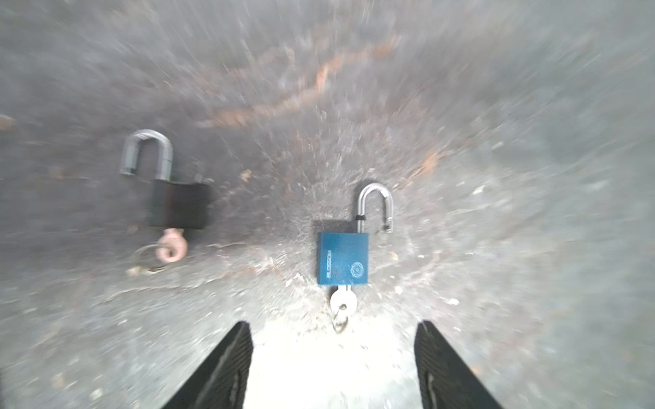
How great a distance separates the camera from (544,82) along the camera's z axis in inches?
10.37

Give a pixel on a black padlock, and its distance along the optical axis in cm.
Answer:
(179, 208), 16.8 cm

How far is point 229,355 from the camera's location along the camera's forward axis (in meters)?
0.083

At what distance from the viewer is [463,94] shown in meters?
0.238

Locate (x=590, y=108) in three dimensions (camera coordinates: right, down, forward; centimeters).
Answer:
(29.4, -10.0, 27.8)

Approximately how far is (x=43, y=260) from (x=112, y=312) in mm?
48

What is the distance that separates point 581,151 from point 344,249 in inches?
11.24

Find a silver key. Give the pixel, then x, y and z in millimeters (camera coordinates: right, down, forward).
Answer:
(343, 301), at (12, 68, 200)

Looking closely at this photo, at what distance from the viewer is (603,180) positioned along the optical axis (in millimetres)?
276

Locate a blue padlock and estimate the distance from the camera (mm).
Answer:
[343,258], 188 mm

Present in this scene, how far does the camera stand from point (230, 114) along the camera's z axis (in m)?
0.187

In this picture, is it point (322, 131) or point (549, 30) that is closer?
point (322, 131)

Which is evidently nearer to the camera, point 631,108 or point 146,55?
point 146,55

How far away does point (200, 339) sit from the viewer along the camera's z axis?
177mm

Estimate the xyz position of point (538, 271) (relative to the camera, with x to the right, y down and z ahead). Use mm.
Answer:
(201, 60, 247)

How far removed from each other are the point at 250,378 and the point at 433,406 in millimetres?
138

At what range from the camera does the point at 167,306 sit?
0.173m

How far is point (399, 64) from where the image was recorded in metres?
0.223

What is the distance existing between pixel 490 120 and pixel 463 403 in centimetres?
24.8
